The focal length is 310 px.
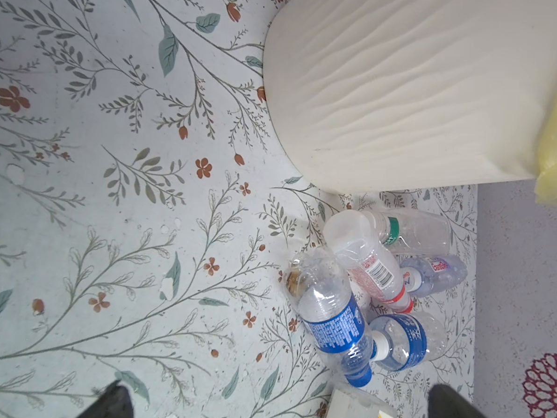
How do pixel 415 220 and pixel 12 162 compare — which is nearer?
pixel 12 162

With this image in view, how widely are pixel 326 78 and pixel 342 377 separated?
1.034 feet

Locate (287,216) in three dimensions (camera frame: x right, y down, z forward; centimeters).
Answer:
(0.9, 0.8, 33.6)

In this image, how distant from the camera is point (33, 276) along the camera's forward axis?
0.192 meters

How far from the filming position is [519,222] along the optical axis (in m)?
0.734

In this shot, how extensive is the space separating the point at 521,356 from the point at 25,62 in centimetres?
90.9

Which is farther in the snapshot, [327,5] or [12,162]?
[327,5]

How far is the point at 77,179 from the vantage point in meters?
0.213

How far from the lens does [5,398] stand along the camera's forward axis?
0.580ft

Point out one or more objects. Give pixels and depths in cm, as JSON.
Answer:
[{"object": "blue label", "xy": [335, 329], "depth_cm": 29.6}, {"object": "red-and-white label", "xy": [376, 271], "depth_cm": 34.6}]

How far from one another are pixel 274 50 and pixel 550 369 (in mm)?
783

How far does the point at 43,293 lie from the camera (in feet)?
0.637

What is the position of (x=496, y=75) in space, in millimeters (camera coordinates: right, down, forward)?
(127, -72, 183)

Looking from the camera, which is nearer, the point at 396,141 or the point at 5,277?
the point at 5,277

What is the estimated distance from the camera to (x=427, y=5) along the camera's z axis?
7.74 inches

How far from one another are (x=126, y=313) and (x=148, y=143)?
0.119 metres

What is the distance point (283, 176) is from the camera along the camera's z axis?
337 mm

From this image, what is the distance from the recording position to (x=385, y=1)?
217mm
